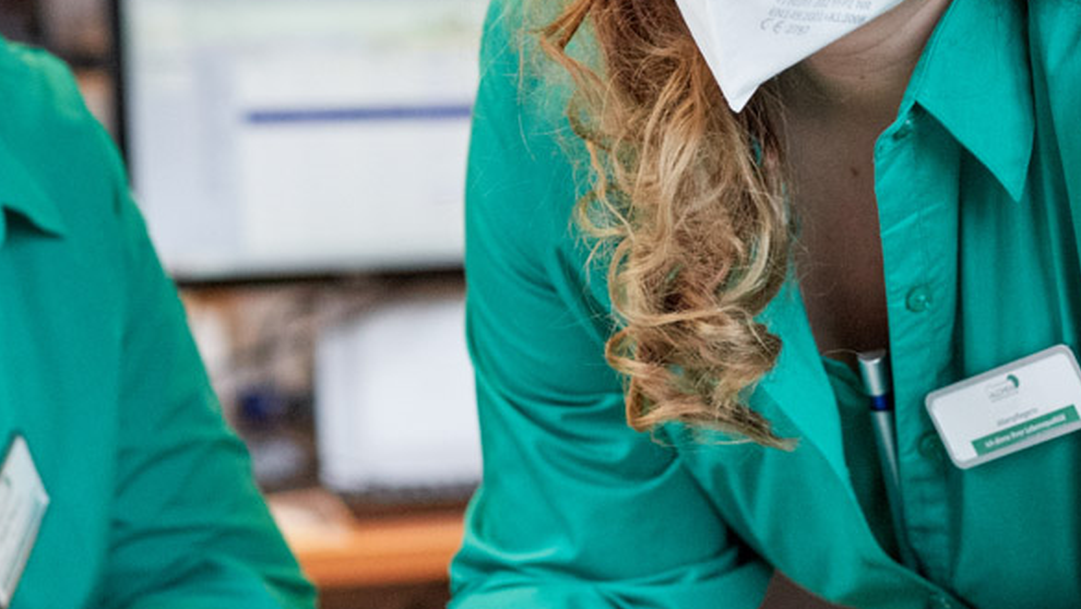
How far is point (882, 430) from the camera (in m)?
1.167
